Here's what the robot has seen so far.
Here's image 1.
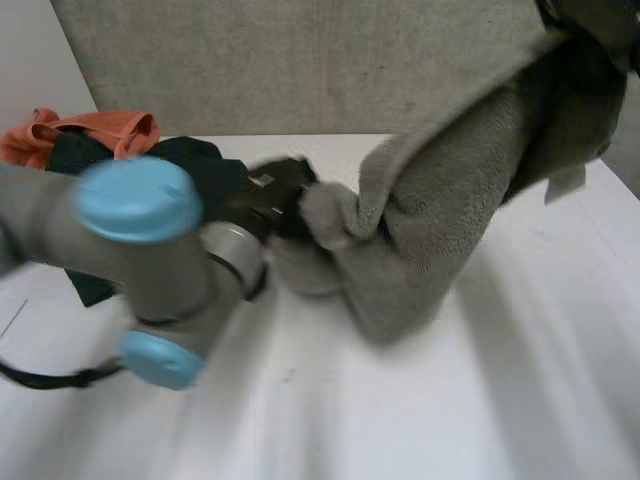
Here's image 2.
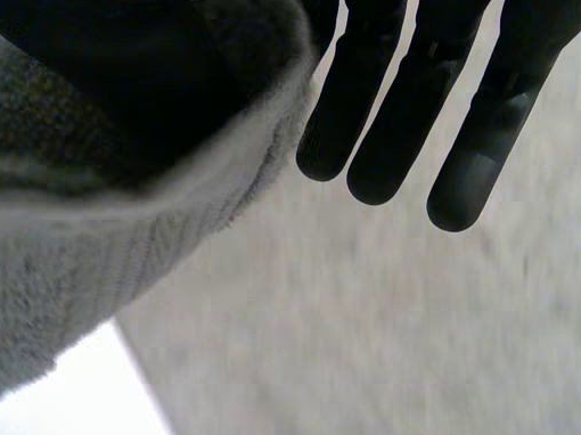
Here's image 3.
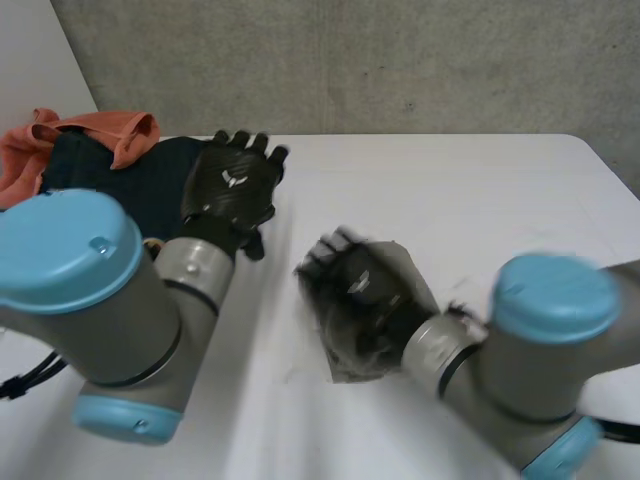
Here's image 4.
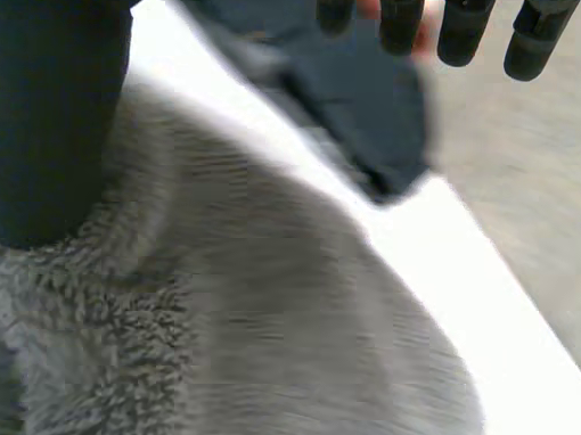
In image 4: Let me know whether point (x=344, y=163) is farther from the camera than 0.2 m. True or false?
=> True
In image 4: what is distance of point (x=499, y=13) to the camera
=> 0.77 m
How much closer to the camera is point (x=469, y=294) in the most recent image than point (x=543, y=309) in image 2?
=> 0.17 m
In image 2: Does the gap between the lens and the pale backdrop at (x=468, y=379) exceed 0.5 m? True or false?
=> True
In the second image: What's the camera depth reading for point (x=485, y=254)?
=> 0.65 m
